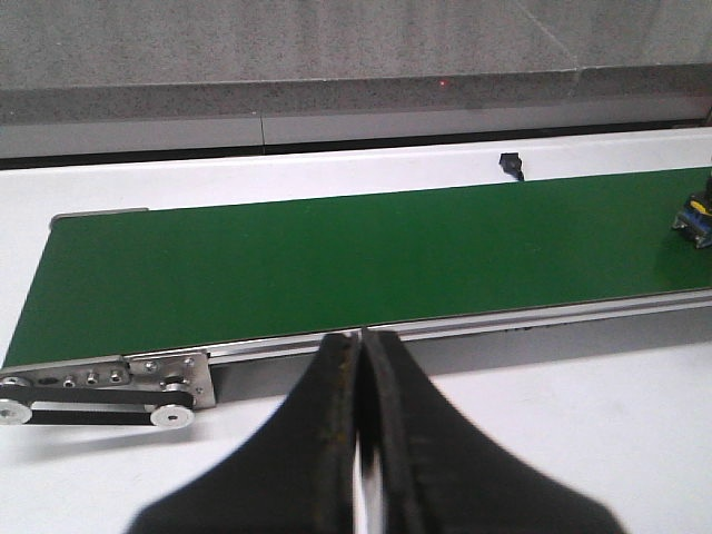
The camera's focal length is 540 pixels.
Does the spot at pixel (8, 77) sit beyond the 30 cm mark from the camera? Yes
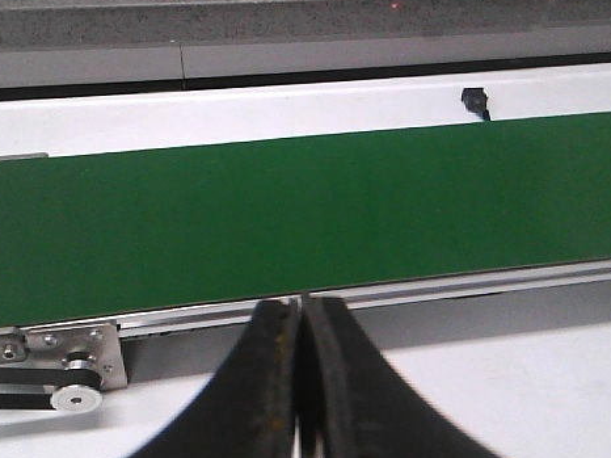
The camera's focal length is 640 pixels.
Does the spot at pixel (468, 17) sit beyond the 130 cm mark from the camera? No
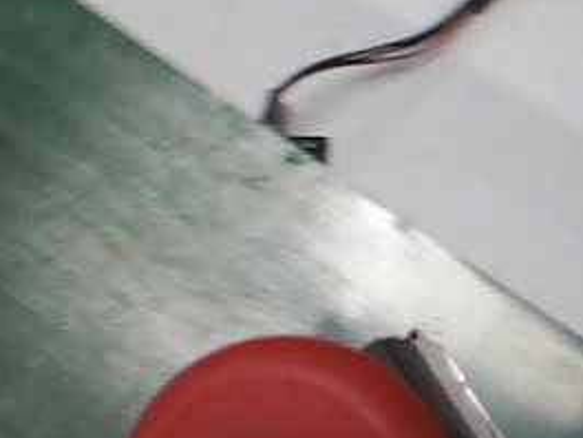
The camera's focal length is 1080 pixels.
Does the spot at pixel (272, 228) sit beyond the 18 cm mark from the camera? Yes
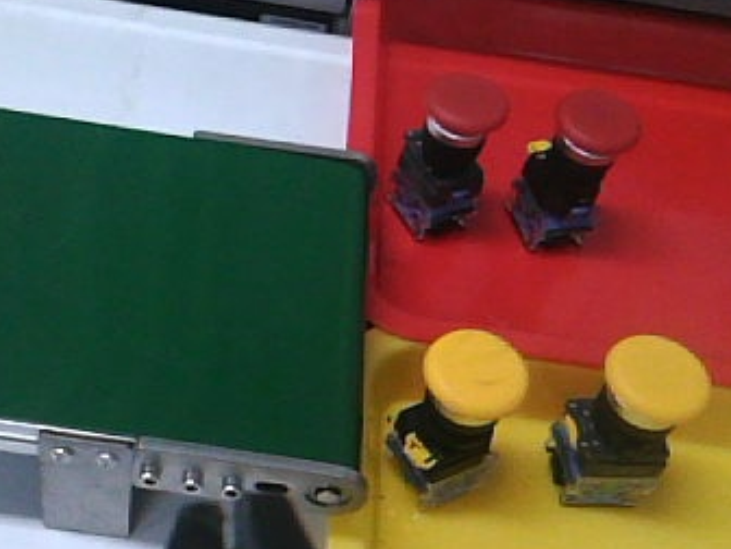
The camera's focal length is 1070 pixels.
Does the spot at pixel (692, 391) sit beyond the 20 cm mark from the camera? Yes
